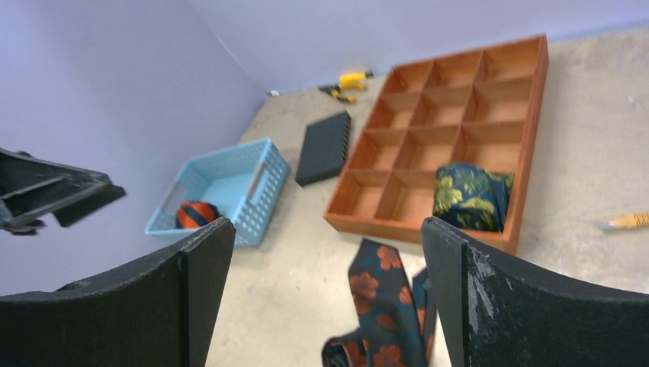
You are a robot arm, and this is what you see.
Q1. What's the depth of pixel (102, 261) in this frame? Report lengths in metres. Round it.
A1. 0.72 m

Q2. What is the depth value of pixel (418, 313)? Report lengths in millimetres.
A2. 393 mm

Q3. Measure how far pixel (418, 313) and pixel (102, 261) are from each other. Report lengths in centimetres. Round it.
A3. 69 cm

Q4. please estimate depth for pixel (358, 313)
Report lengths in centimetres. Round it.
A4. 40 cm

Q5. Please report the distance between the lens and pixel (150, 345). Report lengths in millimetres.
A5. 81 mm

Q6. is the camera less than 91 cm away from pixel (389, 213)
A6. yes

